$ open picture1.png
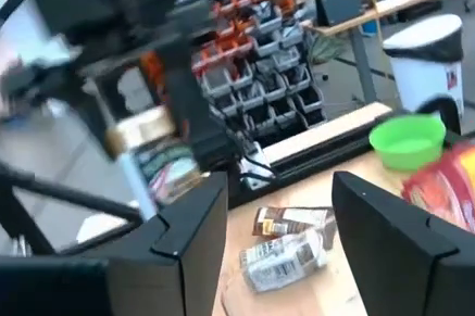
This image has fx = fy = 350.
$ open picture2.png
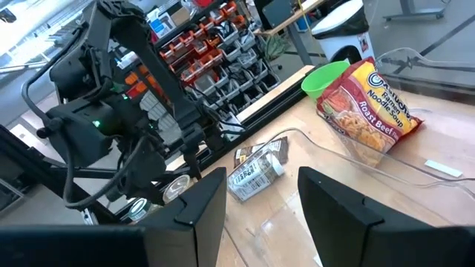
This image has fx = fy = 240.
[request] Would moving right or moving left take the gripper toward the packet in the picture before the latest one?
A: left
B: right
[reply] B: right
